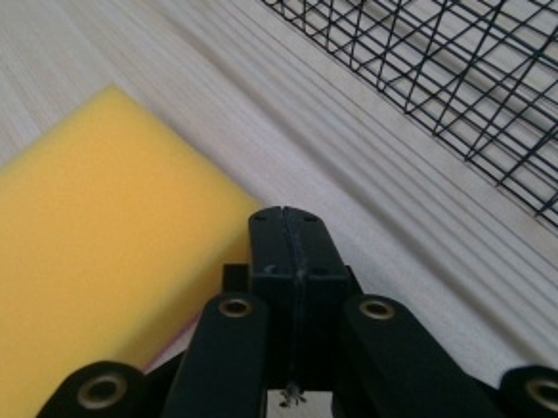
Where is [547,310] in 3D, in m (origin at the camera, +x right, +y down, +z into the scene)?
(0.075, 0.028, 0.123)

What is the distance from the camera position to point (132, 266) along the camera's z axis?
0.328 ft

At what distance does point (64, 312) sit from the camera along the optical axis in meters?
0.095

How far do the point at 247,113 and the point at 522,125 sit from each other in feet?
0.313

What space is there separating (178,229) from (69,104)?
9.8 centimetres

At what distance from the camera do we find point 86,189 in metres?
0.109

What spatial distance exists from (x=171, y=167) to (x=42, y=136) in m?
0.042

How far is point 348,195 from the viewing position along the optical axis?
0.462ft

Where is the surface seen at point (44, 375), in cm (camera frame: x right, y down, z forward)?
(-5.4, 3.8, 8.9)

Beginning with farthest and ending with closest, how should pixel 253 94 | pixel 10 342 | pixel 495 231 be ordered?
pixel 253 94 → pixel 495 231 → pixel 10 342

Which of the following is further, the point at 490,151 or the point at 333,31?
the point at 333,31

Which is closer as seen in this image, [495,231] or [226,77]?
[495,231]

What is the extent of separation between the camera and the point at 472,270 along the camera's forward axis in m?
0.129

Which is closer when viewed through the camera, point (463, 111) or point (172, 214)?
point (172, 214)

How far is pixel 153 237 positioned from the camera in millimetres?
103

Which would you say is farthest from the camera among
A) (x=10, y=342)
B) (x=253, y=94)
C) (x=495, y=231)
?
(x=253, y=94)

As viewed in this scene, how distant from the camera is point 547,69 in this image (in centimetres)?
16.0

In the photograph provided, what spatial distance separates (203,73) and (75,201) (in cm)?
8.3

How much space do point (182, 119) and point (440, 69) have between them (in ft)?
0.325

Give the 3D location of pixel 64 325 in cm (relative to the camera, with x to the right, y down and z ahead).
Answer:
(-5.1, 2.8, 9.4)

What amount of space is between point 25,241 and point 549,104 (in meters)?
0.174

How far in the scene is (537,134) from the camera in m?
0.148

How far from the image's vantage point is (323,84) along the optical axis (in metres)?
0.161
